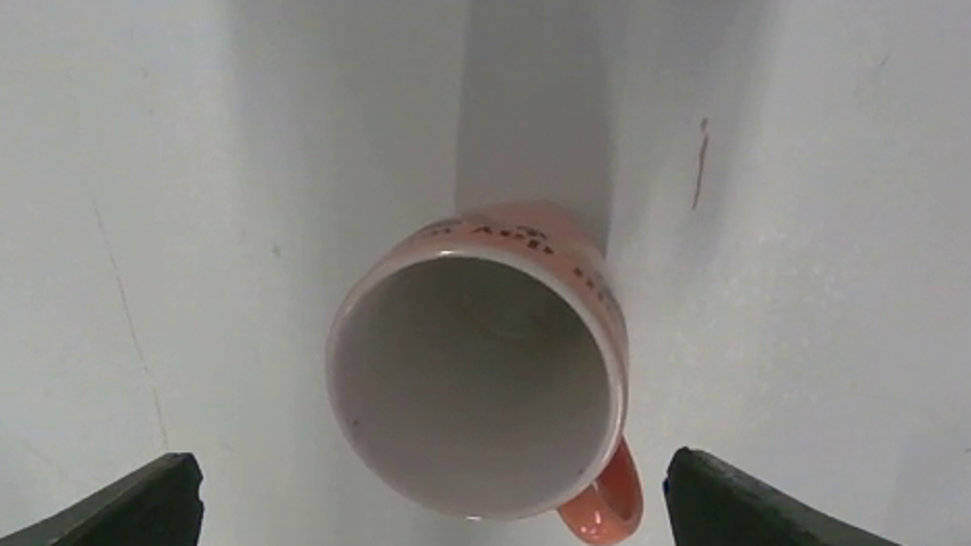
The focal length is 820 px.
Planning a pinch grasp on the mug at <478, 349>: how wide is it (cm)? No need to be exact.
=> 7
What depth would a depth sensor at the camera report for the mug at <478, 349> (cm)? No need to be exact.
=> 24
